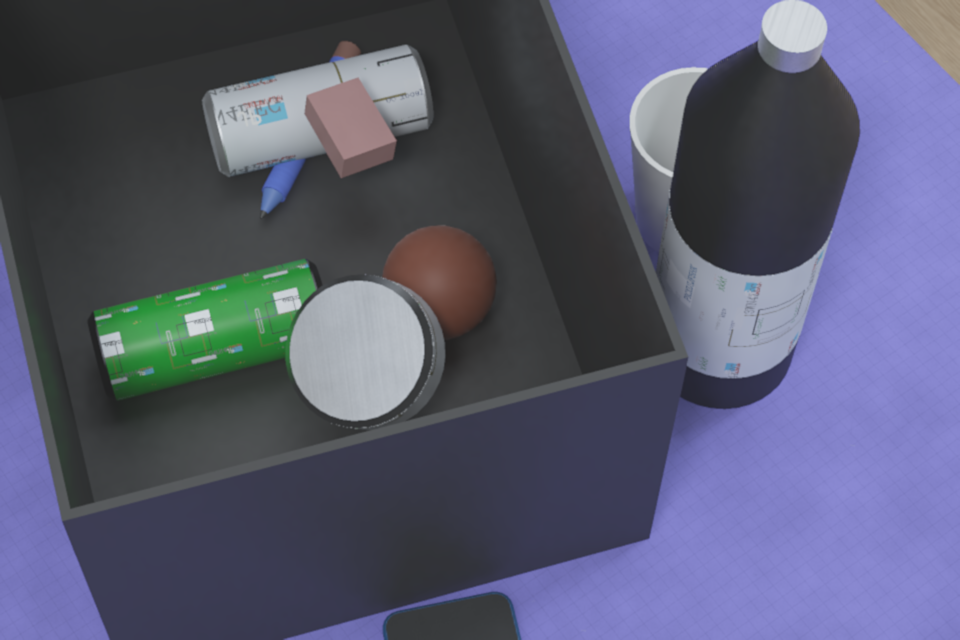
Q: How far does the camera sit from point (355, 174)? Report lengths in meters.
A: 1.30 m
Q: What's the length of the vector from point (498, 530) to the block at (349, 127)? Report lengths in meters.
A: 0.27 m
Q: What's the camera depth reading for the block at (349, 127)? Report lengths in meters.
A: 1.23 m
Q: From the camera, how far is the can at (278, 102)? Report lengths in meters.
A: 1.26 m
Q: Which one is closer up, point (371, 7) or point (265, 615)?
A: point (265, 615)
